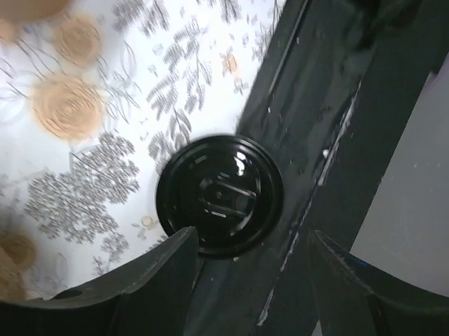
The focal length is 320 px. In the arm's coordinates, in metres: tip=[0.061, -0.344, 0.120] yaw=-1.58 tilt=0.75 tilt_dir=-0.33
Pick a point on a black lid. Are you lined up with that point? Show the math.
Black lid: at (220, 187)
Where the gripper would land if lowered straight down: (216, 199)
Offset right in the picture ~ 0.004 m
Offset up in the picture ~ 0.009 m
Picture right, in the arm's axes = (cos(yaw), sin(yaw)) = (cos(-1.58), sin(-1.58)) = (-0.009, -1.000)
Picture up, in the arm's axes = (-sin(yaw), cos(yaw)) = (1.000, -0.009)
Move = offset right * picture right + offset up * picture up = 0.004 * (-0.009, -1.000) + 0.009 * (1.000, -0.009) = (0.009, -0.004) m
Target = tip + move = (0.061, -0.344) + (0.009, -0.004) = (0.070, -0.348) m
Distance to move = sqrt(0.009**2 + (-0.004)**2) = 0.010 m
Lined up (within 0.02 m)? 0.010 < 0.02, so yes
